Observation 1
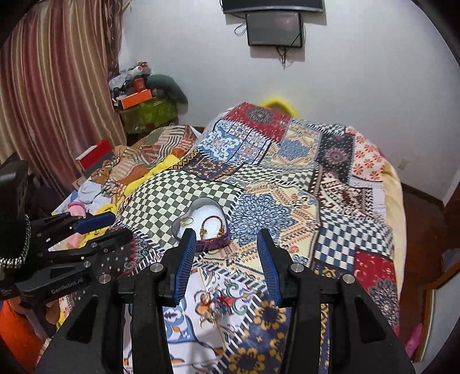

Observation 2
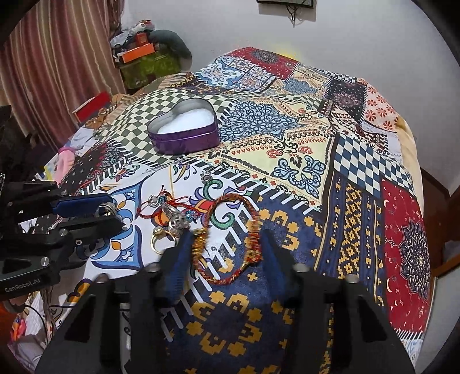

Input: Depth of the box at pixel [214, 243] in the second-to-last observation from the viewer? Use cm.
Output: I'd estimate 28.1cm.
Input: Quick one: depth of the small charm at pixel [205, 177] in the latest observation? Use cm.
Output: The small charm at pixel [205, 177] in the latest observation sits about 15.9cm away.
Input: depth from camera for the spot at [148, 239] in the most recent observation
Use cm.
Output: 11.9cm, roughly.
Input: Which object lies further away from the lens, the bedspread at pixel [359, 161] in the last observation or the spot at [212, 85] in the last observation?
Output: Probably the spot at [212, 85] in the last observation.
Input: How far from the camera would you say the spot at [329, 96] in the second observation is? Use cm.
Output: It's roughly 45.9cm from the lens.
